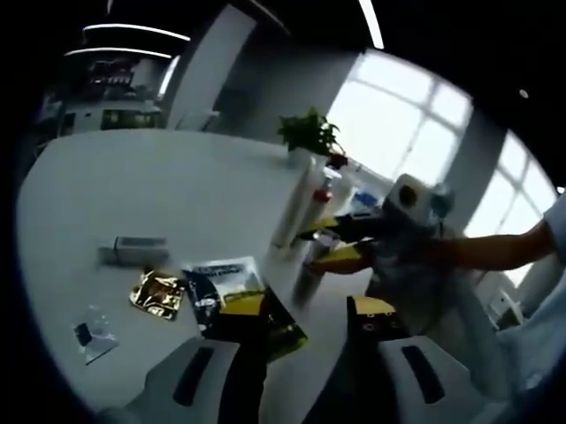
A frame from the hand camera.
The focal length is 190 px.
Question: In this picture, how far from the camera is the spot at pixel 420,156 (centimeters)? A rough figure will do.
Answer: 197cm

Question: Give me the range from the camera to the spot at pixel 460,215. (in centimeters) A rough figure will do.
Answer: 185cm

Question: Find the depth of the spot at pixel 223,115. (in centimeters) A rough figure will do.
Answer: 273cm

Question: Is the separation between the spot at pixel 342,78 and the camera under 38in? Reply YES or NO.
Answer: NO

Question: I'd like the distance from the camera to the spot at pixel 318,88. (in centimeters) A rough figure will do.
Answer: 219cm

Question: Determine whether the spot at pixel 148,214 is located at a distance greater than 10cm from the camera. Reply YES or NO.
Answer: YES

